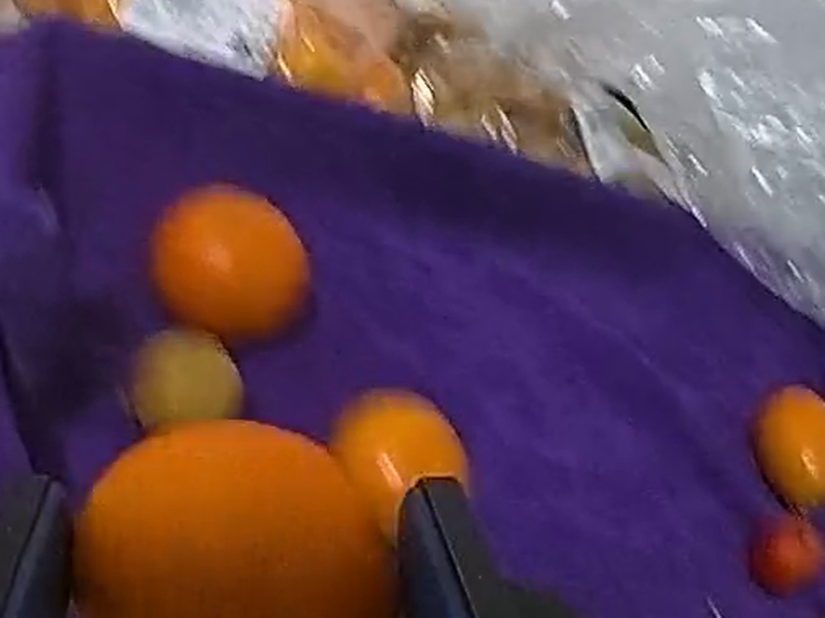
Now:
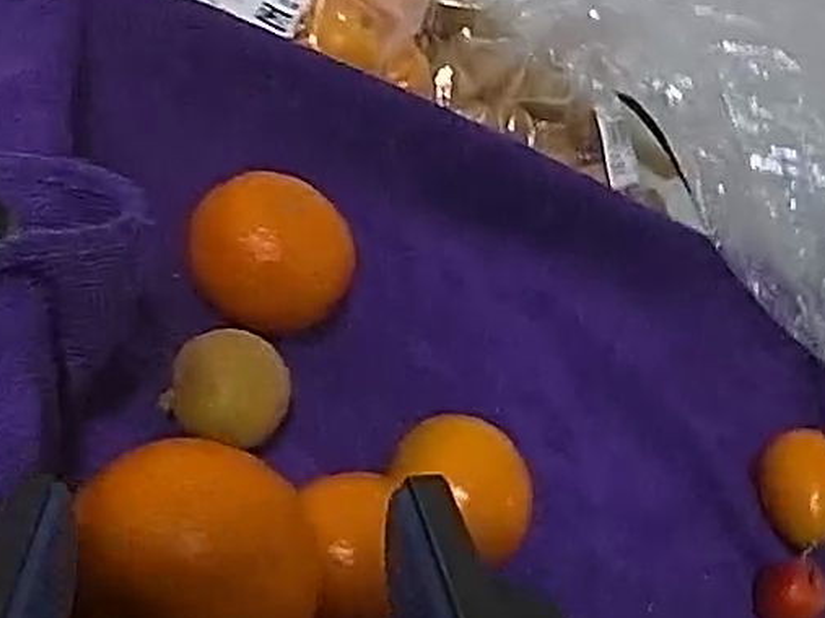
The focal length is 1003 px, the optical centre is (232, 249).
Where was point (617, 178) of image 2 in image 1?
[602, 166]
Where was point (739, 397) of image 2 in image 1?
[731, 365]
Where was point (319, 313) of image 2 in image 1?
[277, 313]
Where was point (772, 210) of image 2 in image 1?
[760, 179]
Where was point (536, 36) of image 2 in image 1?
[506, 36]
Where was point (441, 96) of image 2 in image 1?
[421, 105]
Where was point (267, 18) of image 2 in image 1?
[237, 48]
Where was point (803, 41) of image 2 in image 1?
[772, 9]
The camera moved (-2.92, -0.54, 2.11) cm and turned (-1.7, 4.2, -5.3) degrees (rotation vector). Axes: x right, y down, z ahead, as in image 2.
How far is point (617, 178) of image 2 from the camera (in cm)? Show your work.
In image 1: (602, 166)
Lens distortion: too large to triangulate
Depth by eye ~ 37.8 cm
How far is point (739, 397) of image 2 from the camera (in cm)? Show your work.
In image 1: (731, 365)
Lens distortion: too large to triangulate
Depth by eye ~ 34.1 cm
